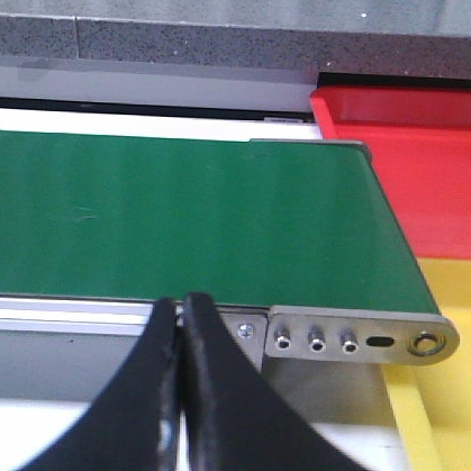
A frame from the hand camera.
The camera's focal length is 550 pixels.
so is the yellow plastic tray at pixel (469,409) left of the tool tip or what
No.

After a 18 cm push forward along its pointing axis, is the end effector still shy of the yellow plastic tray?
No.

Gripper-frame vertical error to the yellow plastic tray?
Down: 13 cm.

